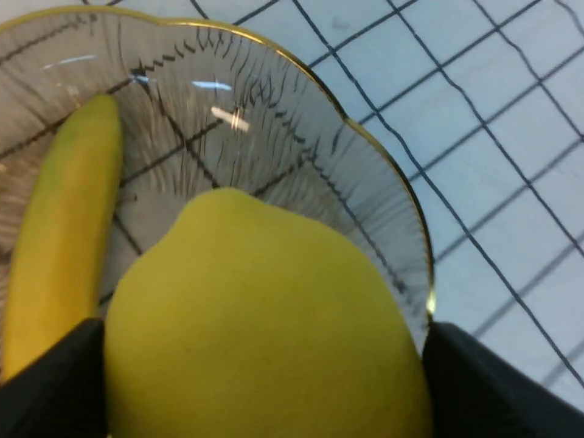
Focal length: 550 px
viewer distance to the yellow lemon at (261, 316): 9.3 centimetres
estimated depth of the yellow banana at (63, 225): 19.6 centimetres
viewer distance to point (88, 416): 9.8 centimetres
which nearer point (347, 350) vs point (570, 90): point (347, 350)
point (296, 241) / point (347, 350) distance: 2.2 centimetres
